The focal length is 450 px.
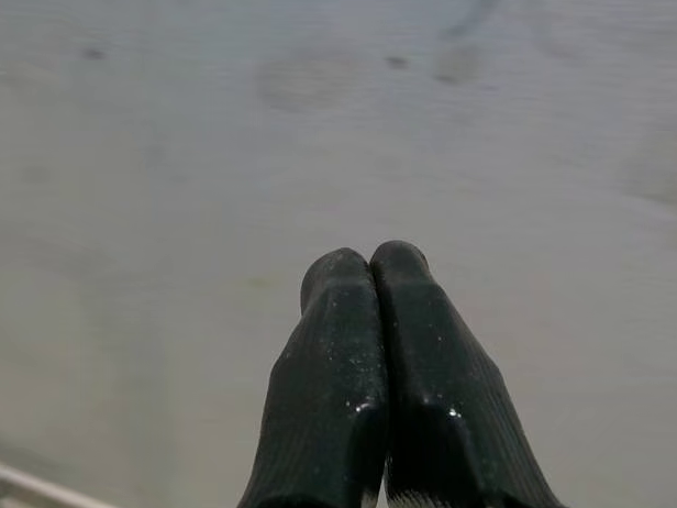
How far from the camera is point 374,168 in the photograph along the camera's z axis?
34.1cm

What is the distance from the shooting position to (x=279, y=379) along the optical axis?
0.064 metres

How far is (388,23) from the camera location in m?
0.288

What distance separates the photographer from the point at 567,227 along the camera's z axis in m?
0.323

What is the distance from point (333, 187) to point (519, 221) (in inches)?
5.70

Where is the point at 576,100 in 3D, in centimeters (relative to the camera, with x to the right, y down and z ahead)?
(15.2, -9.8, 28.0)

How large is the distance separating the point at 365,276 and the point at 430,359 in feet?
0.078

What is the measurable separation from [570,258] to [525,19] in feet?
0.565

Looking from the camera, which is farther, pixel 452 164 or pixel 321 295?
pixel 452 164

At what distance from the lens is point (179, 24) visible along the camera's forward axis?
12.85 inches

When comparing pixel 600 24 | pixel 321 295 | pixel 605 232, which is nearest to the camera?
pixel 321 295

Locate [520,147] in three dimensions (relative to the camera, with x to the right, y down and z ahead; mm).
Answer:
(125, -74, 304)

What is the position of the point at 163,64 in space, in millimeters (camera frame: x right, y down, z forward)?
(-138, -149, 345)

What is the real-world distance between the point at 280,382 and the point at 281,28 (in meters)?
0.304

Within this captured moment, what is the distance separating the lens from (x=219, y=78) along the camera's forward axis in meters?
0.339

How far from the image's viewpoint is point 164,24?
33.0 cm

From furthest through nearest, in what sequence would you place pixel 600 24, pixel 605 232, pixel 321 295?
1. pixel 605 232
2. pixel 600 24
3. pixel 321 295

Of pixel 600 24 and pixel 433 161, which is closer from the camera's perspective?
pixel 600 24

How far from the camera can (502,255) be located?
1.135 feet

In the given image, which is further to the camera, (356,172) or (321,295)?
(356,172)

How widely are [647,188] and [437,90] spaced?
15.6 cm

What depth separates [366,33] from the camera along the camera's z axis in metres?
0.295
